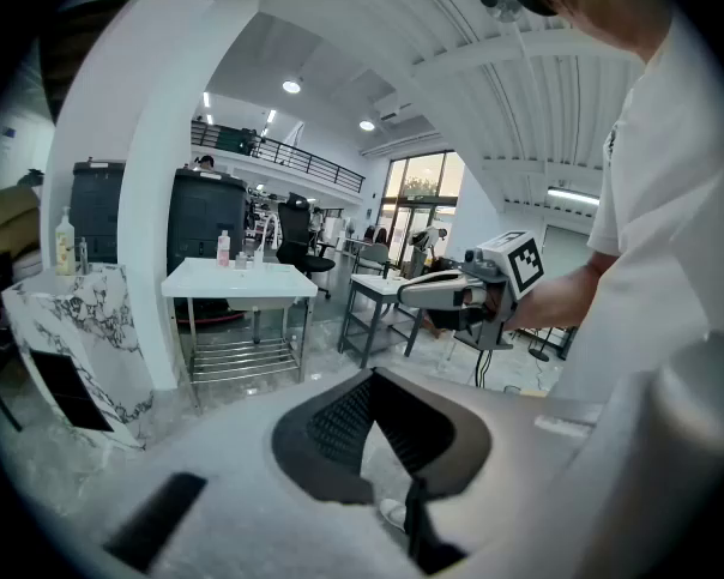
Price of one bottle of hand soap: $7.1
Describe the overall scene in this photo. This is a wide-angle view of a bright, white indoor workspace with a shiny floor, a railed upper level and tall windows at the back. A person in a white T-shirt stands on the right with a gripper device on their arm, and dark gripper jaws are in the foreground. A white sink on a metal frame, a black office chair and some tables are behind them.
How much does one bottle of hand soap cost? $7.1
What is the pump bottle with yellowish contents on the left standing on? The marble-patterned stand
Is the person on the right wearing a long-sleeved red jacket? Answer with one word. No
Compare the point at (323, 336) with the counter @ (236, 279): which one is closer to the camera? The counter @ (236, 279).
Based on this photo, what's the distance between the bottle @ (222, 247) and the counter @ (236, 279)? Around 0.28 metres.
